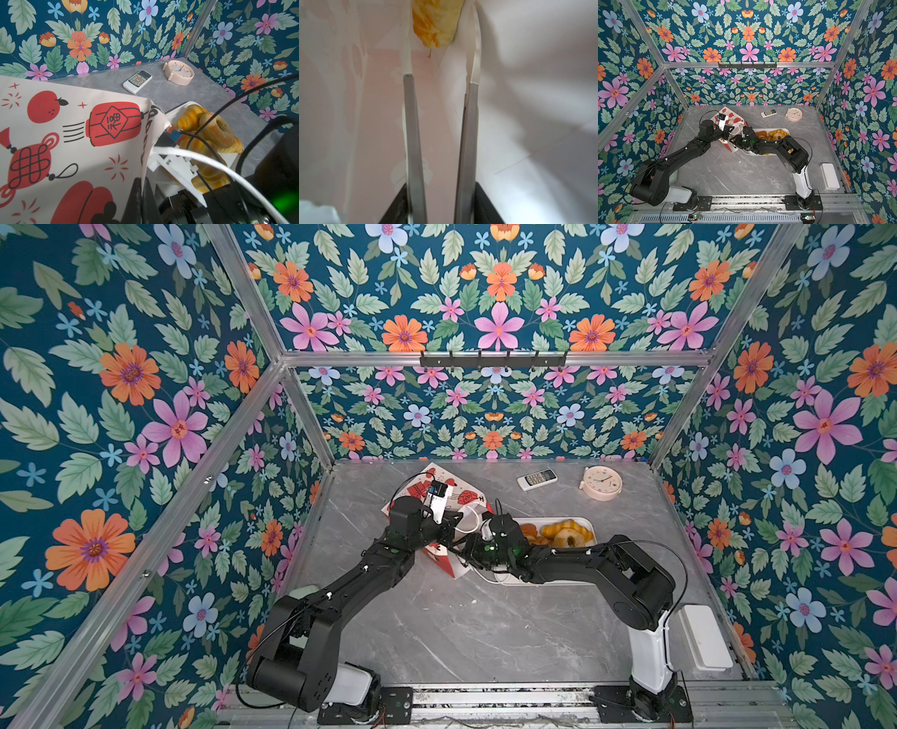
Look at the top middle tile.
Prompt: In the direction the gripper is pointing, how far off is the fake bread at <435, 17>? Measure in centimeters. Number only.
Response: 13.4

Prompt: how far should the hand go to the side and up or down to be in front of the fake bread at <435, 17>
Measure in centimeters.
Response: left 0.4, then up 10.1

